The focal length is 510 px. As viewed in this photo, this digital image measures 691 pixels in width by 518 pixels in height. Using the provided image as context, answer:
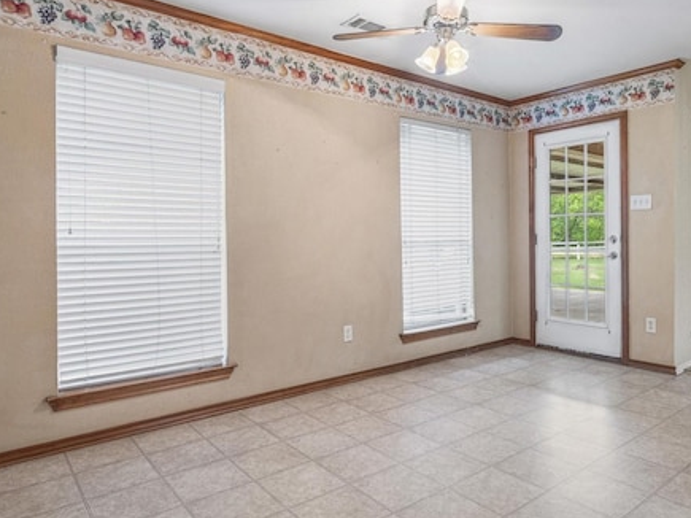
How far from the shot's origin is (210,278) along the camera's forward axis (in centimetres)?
324

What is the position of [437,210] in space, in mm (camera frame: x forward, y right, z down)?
(4392, 814, -428)

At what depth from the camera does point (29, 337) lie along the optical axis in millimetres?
2686

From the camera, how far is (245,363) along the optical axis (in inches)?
132

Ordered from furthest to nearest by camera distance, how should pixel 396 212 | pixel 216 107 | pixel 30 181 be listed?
pixel 396 212
pixel 216 107
pixel 30 181

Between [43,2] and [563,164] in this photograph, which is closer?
[43,2]

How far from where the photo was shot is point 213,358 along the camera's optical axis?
10.7 ft

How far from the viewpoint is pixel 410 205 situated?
421 centimetres

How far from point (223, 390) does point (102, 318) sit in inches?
33.1

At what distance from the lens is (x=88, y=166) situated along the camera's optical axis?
2.81 meters

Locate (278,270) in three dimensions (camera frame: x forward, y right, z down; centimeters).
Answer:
(348, -44, 7)

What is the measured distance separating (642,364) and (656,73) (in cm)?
231

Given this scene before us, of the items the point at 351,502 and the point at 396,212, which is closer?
the point at 351,502

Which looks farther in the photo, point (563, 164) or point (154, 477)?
point (563, 164)

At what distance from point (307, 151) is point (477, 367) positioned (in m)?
2.21

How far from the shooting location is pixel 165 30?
3.01 m

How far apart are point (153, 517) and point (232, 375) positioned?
46.8 inches

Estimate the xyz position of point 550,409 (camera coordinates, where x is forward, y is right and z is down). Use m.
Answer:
(3.17, 1.30, 0.94)

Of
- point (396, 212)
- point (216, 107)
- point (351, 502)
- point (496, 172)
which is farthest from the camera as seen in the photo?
point (496, 172)

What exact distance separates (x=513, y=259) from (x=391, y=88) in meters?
2.12

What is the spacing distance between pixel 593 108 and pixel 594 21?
4.64 feet

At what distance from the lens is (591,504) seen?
6.81 ft

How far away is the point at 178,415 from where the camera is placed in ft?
10.3
